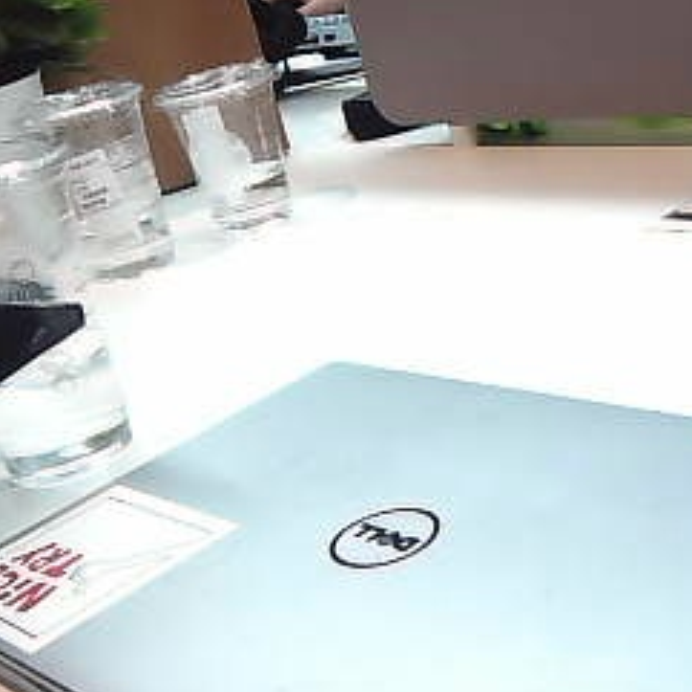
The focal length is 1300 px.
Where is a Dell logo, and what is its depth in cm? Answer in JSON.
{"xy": [386, 535], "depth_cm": 45.3}
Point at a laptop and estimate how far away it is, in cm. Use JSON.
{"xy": [455, 636], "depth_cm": 38.8}
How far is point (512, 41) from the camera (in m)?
0.955
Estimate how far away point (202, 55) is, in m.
1.110
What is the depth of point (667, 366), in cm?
57.4
